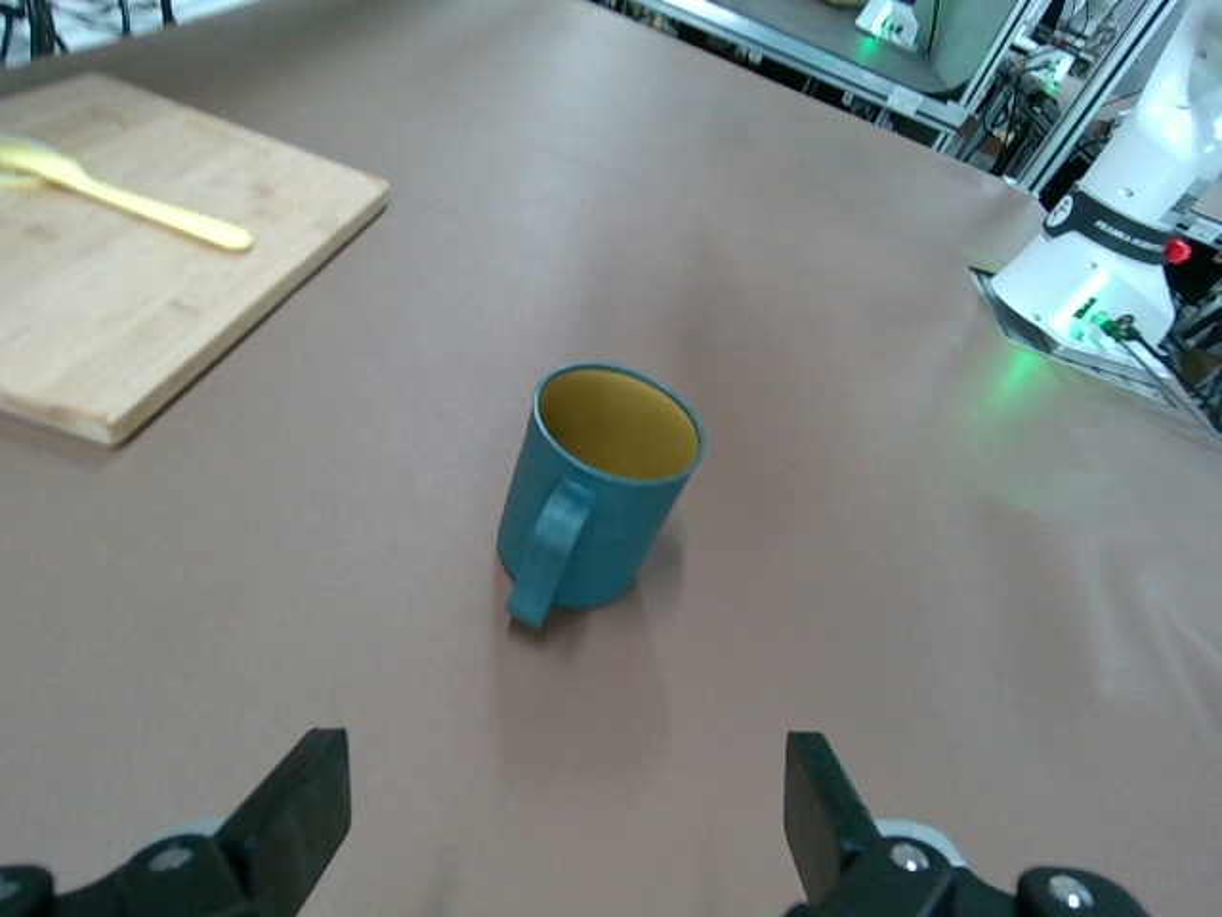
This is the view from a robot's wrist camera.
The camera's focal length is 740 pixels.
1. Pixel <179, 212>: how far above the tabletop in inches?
approx. 0.9 inches
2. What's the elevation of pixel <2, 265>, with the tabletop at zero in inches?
approx. 0.7 inches
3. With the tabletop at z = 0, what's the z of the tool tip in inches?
approx. 5.6 inches
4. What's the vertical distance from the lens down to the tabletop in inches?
approx. 11.6 inches
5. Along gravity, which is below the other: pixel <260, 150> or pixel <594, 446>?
pixel <260, 150>
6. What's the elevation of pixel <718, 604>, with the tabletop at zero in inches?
approx. 0.0 inches
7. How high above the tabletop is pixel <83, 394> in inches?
approx. 0.6 inches
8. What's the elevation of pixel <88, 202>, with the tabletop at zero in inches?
approx. 0.7 inches
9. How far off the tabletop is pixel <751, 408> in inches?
approx. 0.0 inches
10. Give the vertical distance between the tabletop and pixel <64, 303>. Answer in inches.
approx. 0.7 inches
